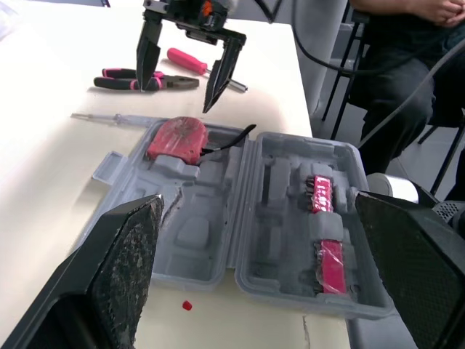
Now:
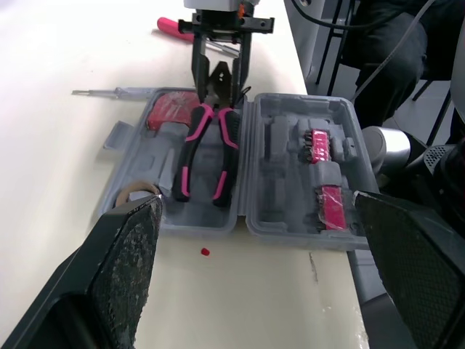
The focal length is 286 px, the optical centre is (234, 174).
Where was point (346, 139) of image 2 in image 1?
[350, 189]
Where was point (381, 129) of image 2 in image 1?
[387, 177]
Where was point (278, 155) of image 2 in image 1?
[277, 200]
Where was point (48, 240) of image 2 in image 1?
[15, 278]
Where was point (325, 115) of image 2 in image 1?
[329, 160]
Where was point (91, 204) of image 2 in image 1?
[70, 240]
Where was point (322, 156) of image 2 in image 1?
[323, 206]
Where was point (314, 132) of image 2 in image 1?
[317, 179]
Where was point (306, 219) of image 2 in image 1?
[302, 277]
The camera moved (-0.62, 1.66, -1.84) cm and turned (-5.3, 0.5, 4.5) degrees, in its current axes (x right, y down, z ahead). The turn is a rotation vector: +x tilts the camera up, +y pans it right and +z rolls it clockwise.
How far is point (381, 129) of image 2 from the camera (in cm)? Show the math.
In image 1: (387, 177)
Lens distortion: small
Without the rotation = (387, 177) rotated by (5.3, -0.5, -4.5) degrees = (383, 139)
Parallax in y = 139 - 129 = 10 px
Pixels from centre = 139 - 174 = -35 px
Depth = (focal length * move down - pixels from centre * move ahead) / parallax = (286 * 1.66 - (-35) * (-1.84)) / 10 = (474.76 - 64.4) / 10 = 410.36 / 10 = 41.0 cm
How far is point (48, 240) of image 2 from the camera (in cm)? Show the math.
In image 1: (15, 278)
Lens distortion: too large to triangulate
Depth ≈ 24.1 cm
